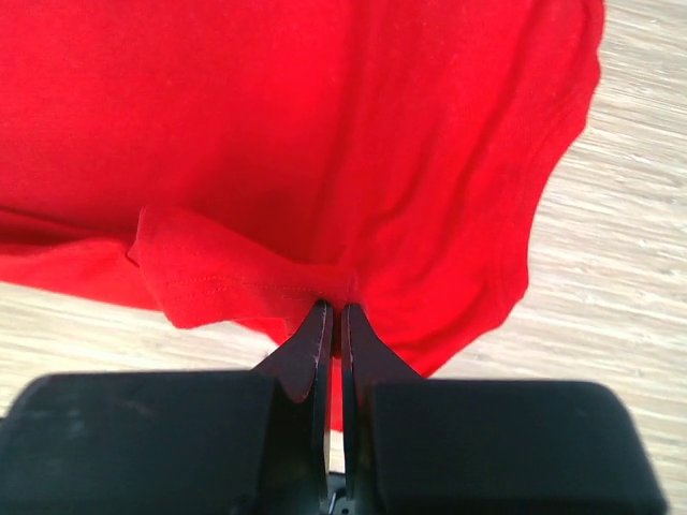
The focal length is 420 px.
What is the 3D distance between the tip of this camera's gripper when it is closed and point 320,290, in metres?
0.01

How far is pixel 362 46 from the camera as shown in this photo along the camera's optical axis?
266mm

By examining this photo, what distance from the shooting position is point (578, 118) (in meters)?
0.28

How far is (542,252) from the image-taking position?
309 millimetres

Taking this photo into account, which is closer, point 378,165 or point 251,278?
point 251,278

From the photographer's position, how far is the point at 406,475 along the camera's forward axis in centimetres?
3.0

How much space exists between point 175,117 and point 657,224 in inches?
13.76

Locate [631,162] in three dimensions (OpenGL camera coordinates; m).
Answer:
(0.203, 0.067, -0.294)

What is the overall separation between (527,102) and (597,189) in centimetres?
8.3

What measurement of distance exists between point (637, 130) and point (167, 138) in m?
0.32

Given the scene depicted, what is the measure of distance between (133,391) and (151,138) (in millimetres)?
281

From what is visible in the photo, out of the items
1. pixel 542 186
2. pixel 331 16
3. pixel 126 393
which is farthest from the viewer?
pixel 542 186

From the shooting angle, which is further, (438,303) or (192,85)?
(438,303)

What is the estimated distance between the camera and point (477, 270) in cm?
30.5

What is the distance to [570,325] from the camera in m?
0.33

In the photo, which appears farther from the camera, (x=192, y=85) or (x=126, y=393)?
(x=192, y=85)

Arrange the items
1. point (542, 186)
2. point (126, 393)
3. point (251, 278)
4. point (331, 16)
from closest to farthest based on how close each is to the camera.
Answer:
point (126, 393)
point (251, 278)
point (331, 16)
point (542, 186)

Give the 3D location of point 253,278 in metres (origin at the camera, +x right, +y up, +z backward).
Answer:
(-0.038, -0.009, -0.177)

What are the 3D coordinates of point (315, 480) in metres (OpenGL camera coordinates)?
(-0.005, -0.038, -0.071)

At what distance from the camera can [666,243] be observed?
310 millimetres

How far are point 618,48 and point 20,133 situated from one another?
398 millimetres

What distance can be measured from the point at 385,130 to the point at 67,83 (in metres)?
0.21

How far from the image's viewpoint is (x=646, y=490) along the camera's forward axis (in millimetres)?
29

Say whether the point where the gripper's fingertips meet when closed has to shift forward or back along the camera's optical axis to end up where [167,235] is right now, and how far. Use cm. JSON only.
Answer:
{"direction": "forward", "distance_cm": 3.4}

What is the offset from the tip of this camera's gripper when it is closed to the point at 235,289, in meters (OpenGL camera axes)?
(-0.045, 0.004, -0.034)

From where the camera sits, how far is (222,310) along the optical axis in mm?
193

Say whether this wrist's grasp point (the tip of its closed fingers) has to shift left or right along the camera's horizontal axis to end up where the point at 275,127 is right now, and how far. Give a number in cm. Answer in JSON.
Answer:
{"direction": "left", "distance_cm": 4.3}
